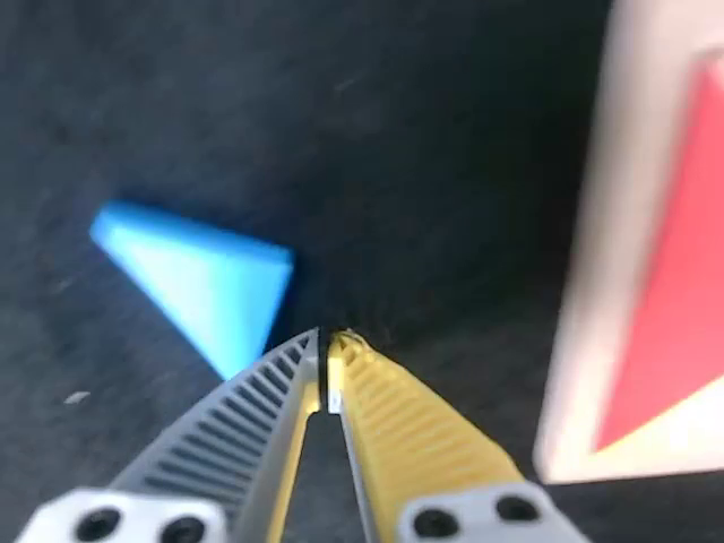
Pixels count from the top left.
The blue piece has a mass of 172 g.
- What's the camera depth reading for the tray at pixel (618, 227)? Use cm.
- About 9.8 centimeters
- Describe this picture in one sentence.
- A gripper with one grey and one yellow finger is over a dark surface, next to a blue triangular piece and a pale-edged object with a red area.
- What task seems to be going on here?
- The gripper seems to be about to pick up a triangular piece, perhaps to place it in a shape puzzle.
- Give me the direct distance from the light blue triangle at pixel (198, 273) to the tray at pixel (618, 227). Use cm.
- About 8.0 centimeters
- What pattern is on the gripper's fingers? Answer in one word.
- Ridges
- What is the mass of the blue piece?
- The blue piece has a mass of 172 g.
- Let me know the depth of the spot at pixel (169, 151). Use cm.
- About 8.9 centimeters
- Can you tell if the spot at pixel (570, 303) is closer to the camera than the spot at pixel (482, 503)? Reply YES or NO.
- NO
